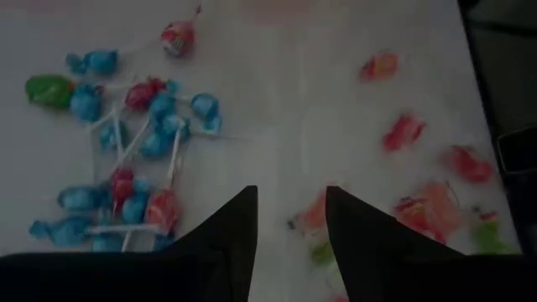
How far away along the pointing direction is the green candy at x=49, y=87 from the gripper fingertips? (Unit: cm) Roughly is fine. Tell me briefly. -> To be level with the green candy at x=49, y=87, the gripper must still advance 12 cm.
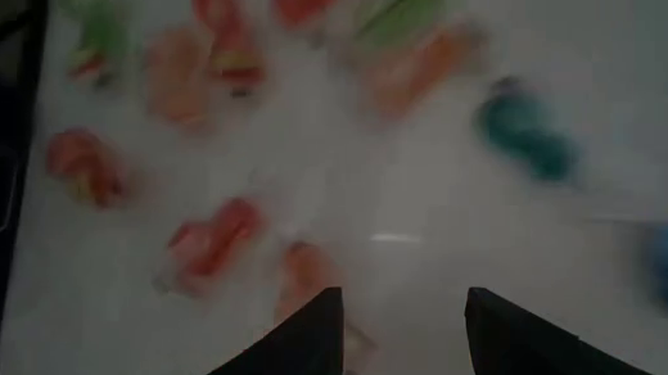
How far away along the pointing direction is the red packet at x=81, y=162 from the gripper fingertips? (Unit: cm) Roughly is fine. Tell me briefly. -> To be level with the red packet at x=81, y=162, the gripper must still advance 11 cm.
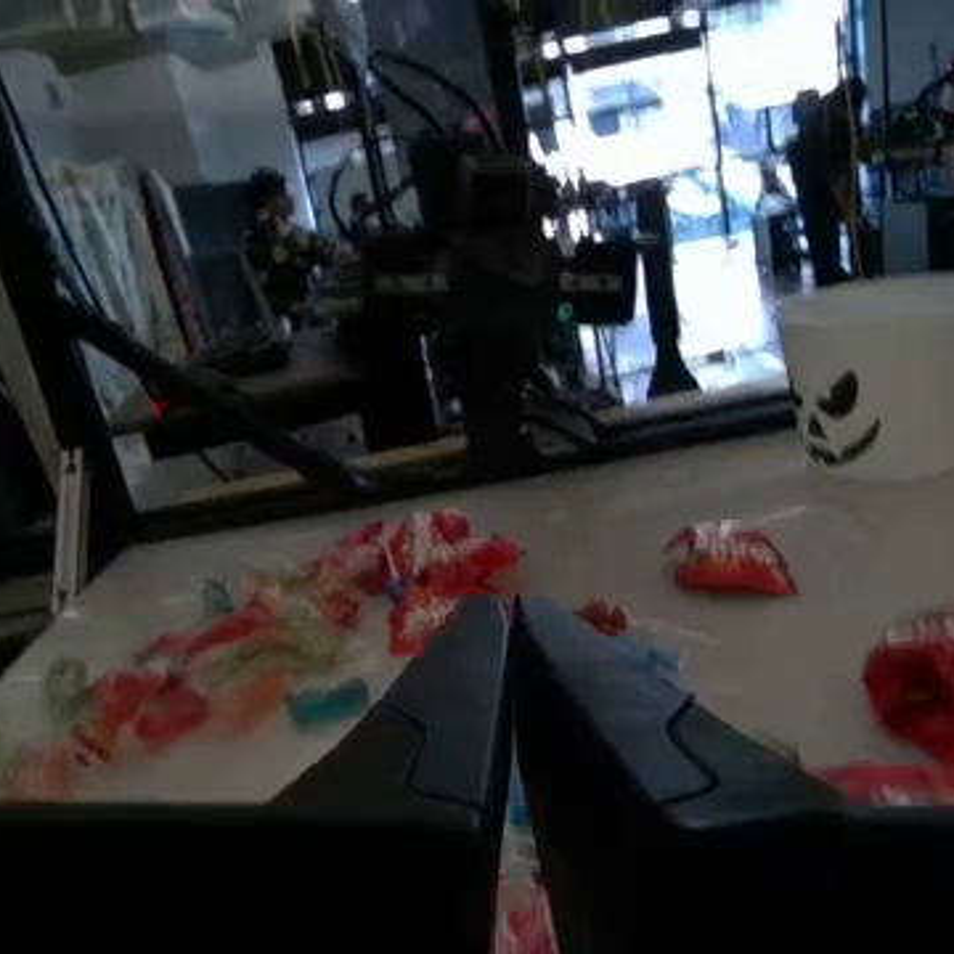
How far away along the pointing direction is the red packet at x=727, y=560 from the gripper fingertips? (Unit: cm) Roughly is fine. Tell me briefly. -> To be level with the red packet at x=727, y=560, the gripper must still advance 35 cm.
